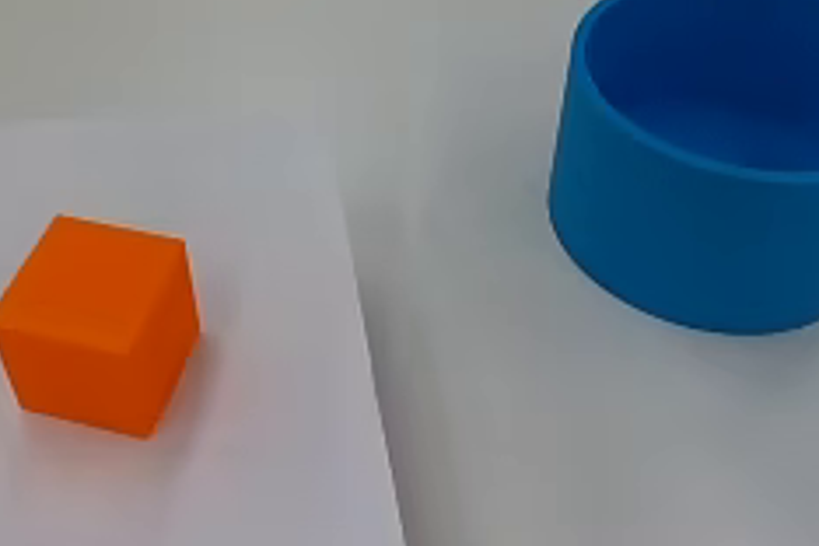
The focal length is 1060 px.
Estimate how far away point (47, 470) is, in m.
0.365
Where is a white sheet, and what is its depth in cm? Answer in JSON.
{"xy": [68, 439], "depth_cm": 37.4}
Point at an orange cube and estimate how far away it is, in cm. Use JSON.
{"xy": [99, 323], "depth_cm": 35.1}
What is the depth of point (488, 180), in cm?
60.7
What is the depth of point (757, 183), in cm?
44.9
